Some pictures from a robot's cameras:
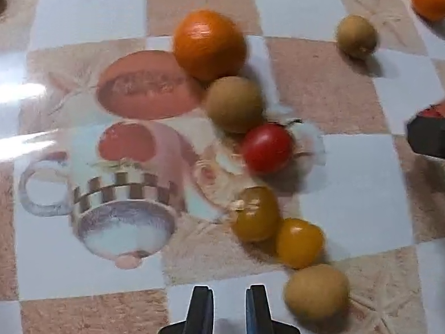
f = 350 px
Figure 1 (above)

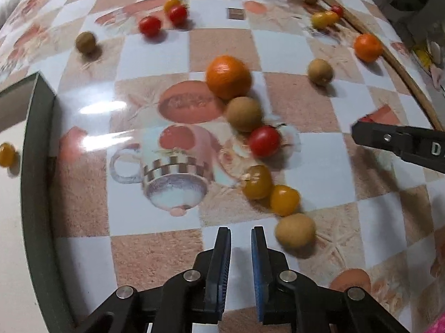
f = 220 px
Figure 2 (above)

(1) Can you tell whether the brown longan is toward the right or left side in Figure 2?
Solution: right
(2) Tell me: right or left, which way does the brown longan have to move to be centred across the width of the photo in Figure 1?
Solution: left
